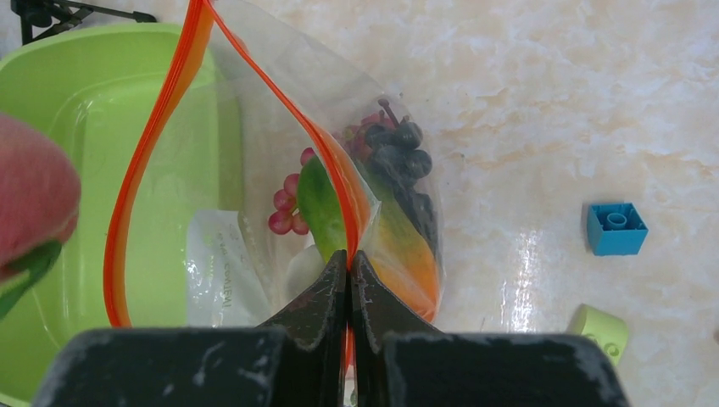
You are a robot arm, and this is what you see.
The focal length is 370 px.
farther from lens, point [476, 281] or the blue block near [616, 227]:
Point [476, 281]
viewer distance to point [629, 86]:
12.2 inches
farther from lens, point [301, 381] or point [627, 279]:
Point [627, 279]
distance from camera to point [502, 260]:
12.8 inches
